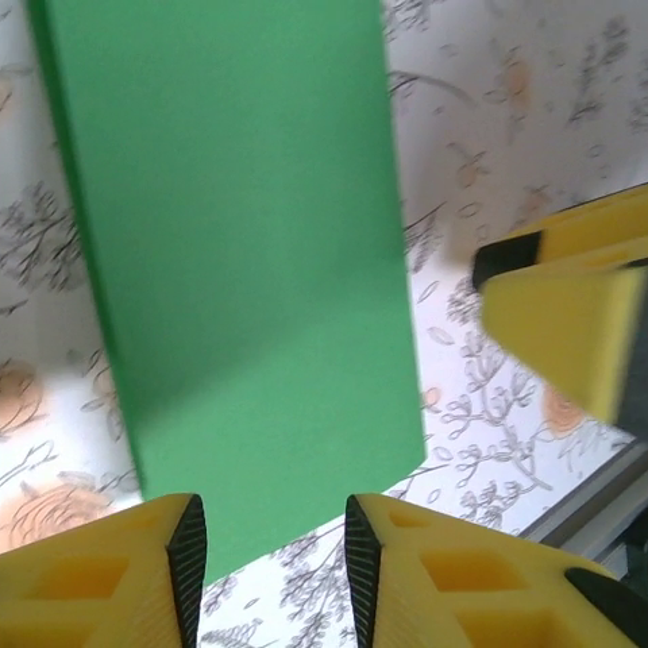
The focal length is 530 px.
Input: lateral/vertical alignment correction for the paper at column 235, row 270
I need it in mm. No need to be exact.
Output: Left 10 millimetres; up 25 millimetres
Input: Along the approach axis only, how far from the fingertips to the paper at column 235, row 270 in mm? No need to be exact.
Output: 60 millimetres
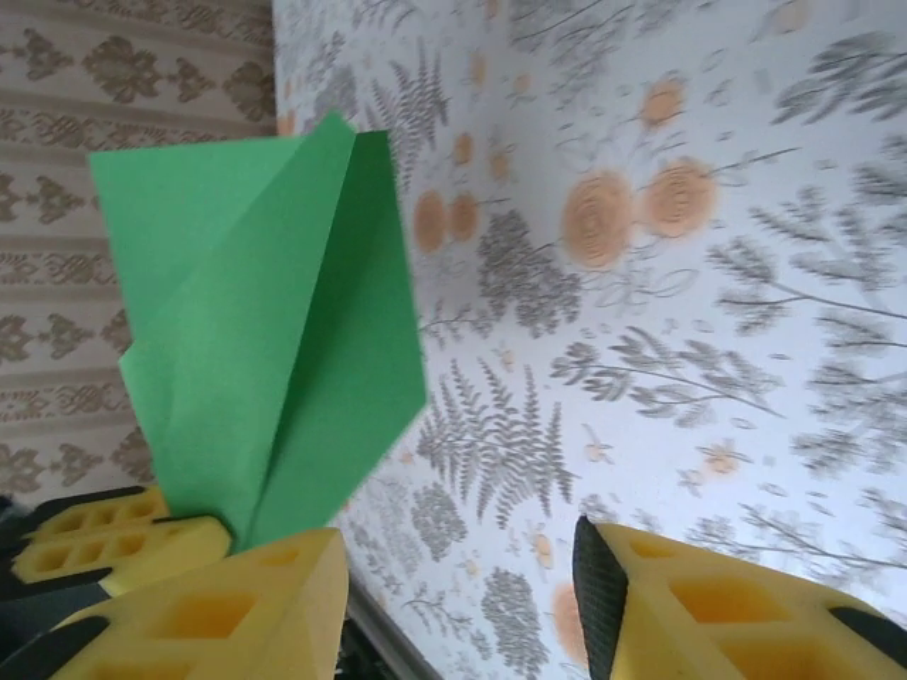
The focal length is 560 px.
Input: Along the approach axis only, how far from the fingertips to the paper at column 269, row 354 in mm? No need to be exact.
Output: 84 millimetres
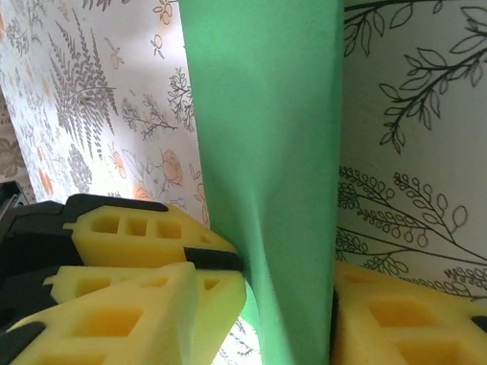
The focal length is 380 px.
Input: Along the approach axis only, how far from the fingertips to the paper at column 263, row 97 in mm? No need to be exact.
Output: 14 millimetres
